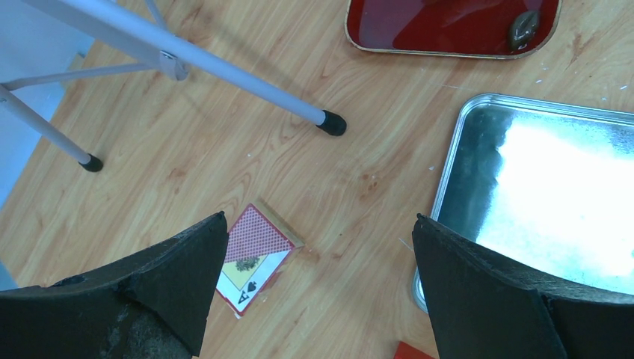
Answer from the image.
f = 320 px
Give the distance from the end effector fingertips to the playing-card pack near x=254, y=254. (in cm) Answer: ~17.9 centimetres
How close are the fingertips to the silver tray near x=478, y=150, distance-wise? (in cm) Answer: ~17.9 centimetres
